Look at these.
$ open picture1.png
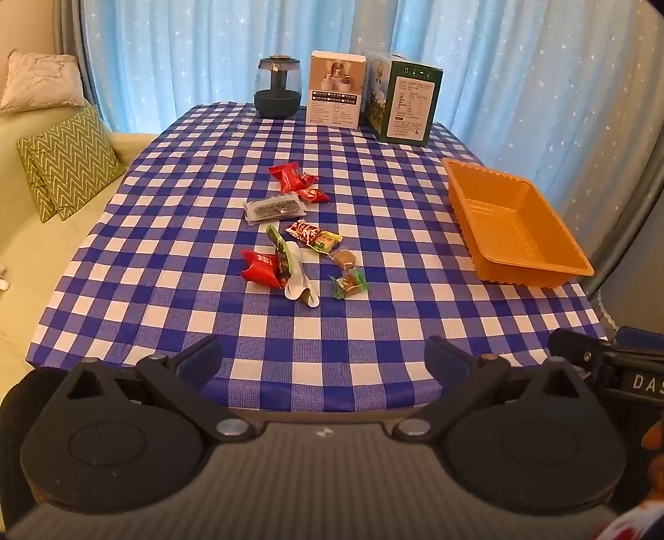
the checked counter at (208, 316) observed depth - 31 centimetres.
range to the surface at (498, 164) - 96 centimetres.
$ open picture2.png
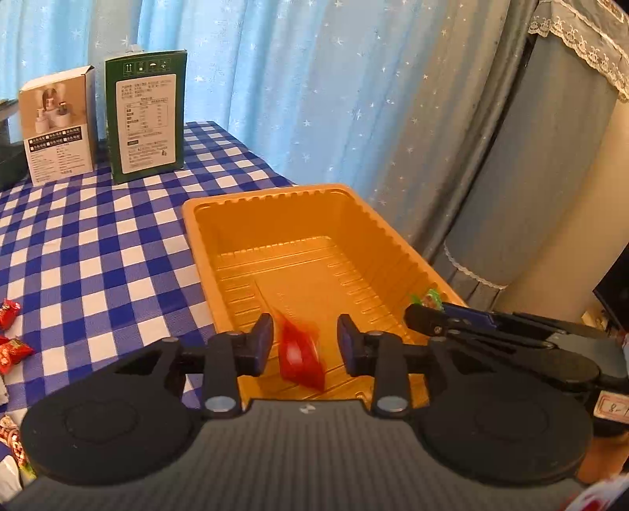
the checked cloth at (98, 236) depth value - 30 centimetres.
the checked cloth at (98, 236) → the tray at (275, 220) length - 23 centimetres.
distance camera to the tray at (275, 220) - 35 centimetres.
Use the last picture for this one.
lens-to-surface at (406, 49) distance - 74 centimetres.
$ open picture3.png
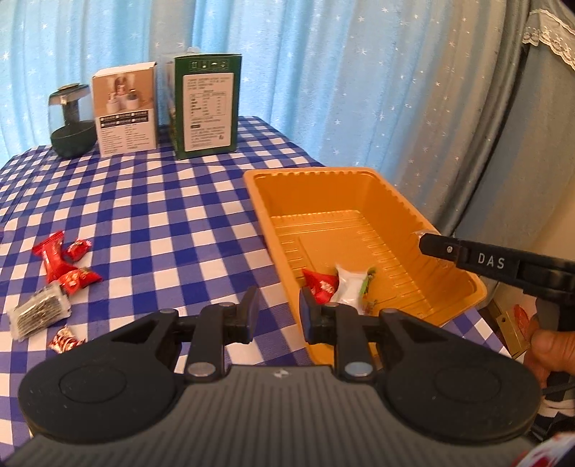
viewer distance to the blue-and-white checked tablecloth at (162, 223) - 35 centimetres.
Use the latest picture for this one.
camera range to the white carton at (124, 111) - 45 centimetres.
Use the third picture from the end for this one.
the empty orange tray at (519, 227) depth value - 50 centimetres.
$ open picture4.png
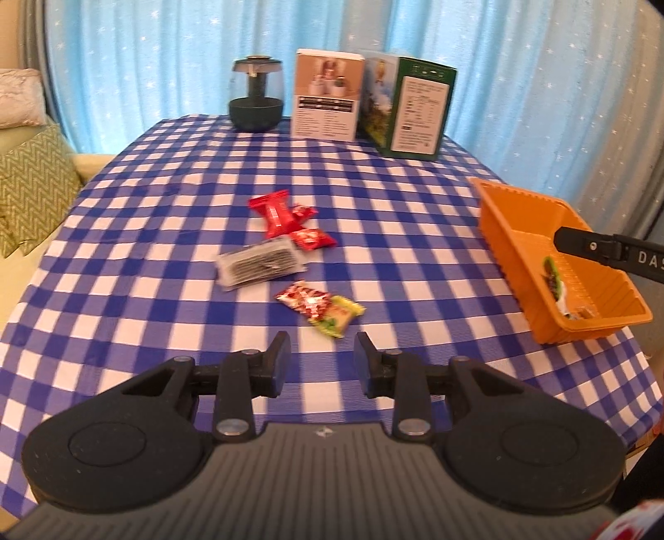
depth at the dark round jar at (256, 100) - 60 centimetres.
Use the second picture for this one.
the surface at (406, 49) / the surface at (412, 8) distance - 15 centimetres.
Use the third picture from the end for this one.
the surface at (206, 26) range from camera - 51 centimetres.
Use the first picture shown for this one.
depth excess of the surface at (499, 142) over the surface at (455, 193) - 44 centimetres.
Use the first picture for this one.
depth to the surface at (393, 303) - 35 centimetres.
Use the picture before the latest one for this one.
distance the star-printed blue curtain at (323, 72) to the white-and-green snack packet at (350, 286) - 72 centimetres.
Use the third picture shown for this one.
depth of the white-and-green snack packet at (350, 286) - 27 centimetres.
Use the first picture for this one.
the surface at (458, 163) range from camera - 51 centimetres.
